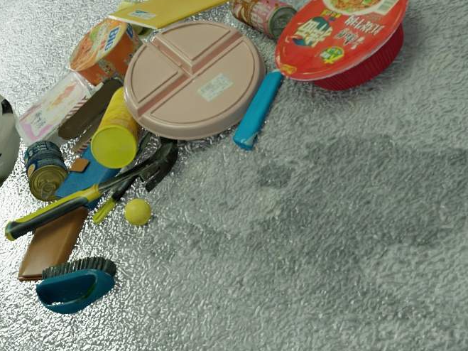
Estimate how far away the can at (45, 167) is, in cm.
122.0
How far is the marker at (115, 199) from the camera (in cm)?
106.4
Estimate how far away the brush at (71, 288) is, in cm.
93.9
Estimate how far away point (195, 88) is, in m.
1.018
